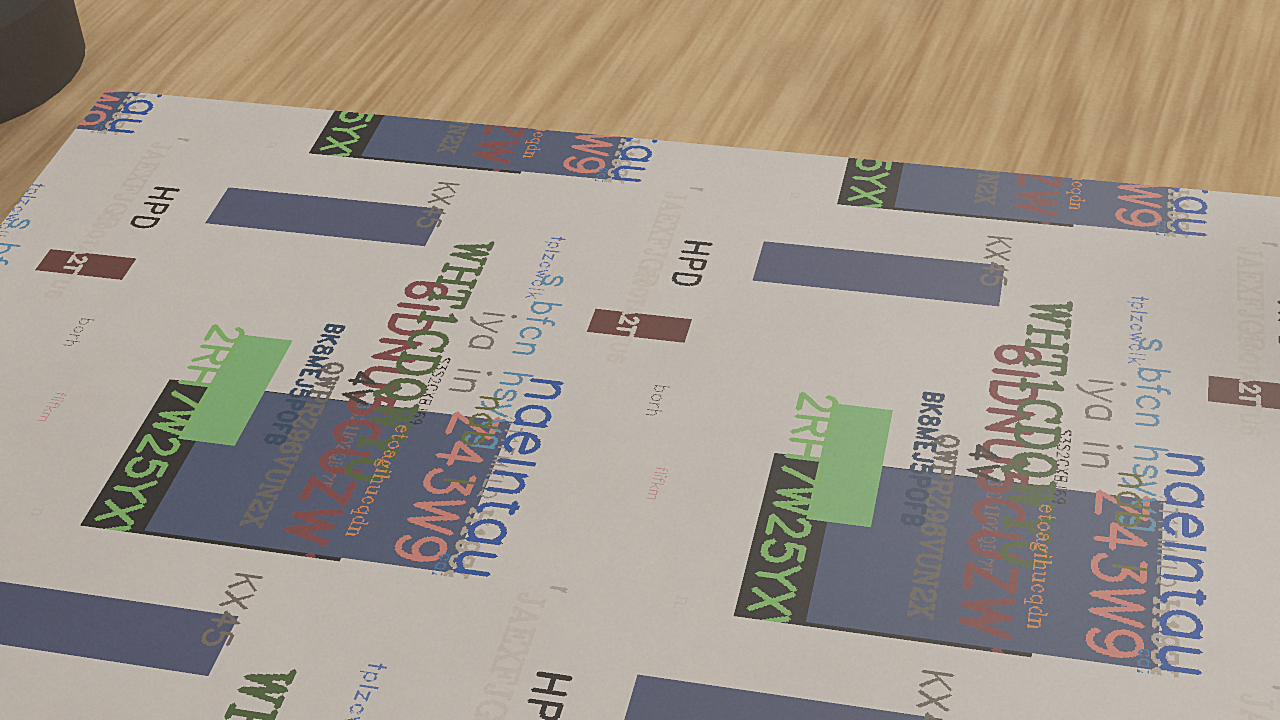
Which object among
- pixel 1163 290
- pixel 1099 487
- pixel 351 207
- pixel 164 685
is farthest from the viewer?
pixel 351 207

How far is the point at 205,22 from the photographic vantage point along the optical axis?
40.5 cm

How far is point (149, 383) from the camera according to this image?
0.303 m

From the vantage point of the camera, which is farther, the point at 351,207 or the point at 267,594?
the point at 351,207

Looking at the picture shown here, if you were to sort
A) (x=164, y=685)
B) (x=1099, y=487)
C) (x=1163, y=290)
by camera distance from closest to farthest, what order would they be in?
(x=164, y=685) → (x=1099, y=487) → (x=1163, y=290)

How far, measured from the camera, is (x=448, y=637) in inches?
10.26

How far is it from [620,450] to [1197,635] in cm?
8.5

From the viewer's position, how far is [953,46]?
0.386 metres

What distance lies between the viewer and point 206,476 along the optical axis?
0.940 feet

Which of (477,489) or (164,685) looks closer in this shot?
(164,685)

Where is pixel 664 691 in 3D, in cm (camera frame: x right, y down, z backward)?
(0.3, 4.2, -25.2)

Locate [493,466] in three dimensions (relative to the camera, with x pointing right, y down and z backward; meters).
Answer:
(-0.021, 0.015, -0.285)

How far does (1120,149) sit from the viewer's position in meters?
0.357

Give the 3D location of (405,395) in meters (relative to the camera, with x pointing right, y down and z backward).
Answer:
(-0.036, 0.005, -0.298)

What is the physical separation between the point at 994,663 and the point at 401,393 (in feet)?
0.327

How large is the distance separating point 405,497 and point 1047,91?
0.160 metres

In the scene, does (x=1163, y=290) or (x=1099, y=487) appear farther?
(x=1163, y=290)

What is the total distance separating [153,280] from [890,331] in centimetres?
12.0

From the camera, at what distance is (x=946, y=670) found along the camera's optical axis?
253mm

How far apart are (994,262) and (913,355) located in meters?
0.027

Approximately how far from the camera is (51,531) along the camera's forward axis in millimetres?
279

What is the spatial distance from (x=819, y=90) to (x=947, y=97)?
0.024 m

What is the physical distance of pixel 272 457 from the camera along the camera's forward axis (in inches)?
11.37
